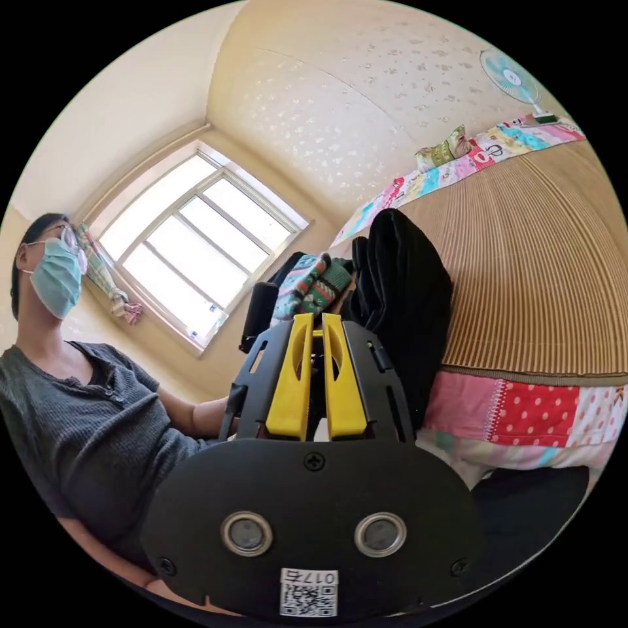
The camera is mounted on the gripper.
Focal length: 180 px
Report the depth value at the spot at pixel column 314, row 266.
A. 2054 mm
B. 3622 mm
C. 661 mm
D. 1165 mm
C
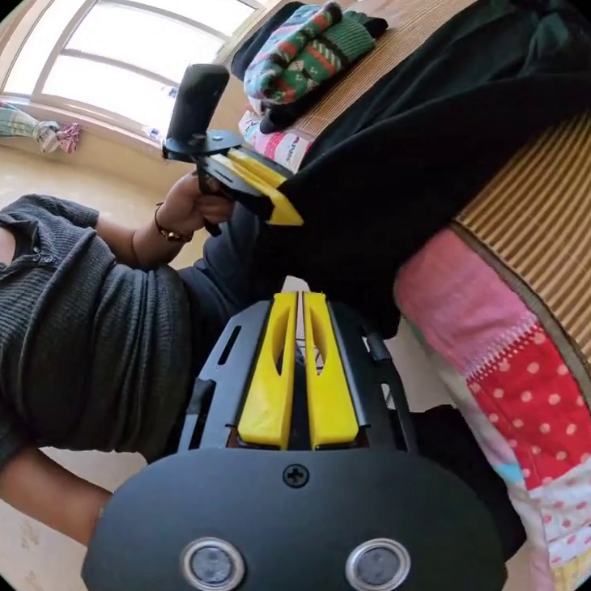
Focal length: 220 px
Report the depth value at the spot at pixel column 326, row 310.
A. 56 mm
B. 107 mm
B
